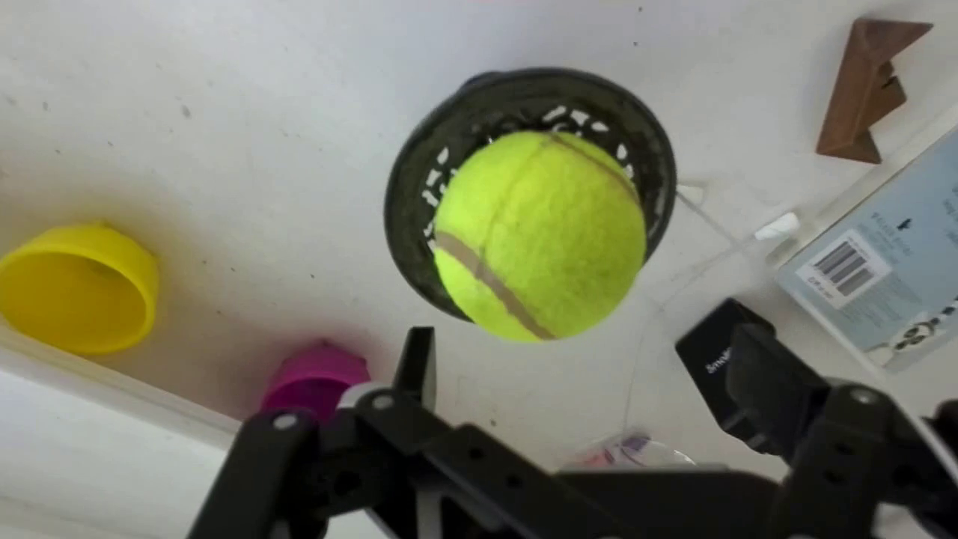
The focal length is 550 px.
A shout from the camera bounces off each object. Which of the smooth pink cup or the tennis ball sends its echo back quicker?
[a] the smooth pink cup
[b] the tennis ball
[b]
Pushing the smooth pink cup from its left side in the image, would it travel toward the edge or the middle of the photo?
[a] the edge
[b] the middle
[b]
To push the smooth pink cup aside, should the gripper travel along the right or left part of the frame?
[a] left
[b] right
[a]
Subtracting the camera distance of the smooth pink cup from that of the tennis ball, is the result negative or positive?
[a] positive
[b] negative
[b]
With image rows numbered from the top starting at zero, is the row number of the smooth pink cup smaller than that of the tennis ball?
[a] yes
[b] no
[b]
